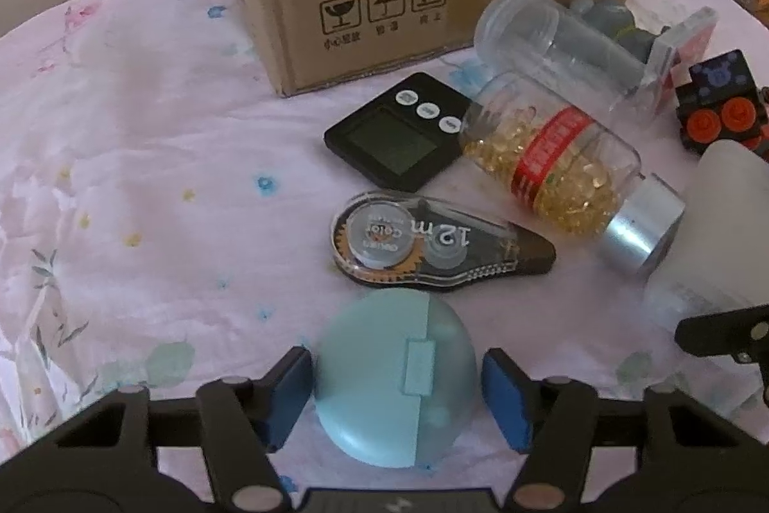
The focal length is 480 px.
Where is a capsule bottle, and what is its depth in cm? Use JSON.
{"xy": [565, 173], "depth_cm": 16.7}
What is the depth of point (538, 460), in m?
0.069
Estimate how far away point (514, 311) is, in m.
0.173
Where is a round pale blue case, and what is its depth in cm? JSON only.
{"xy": [398, 379], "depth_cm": 13.6}
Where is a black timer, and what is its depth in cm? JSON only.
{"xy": [398, 138], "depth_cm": 21.2}
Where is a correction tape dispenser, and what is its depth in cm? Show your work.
Pixel: (436, 244)
Endpoints: (330, 236), (554, 247)
Apparent span = sqrt((554 - 330)^2 + (247 - 236)^2) = 224 px
Physical span: about 8.7 cm
Depth = focal length * physical span / apparent span = 480 * 8.7 / 224 = 18.6 cm
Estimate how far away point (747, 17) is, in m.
0.331
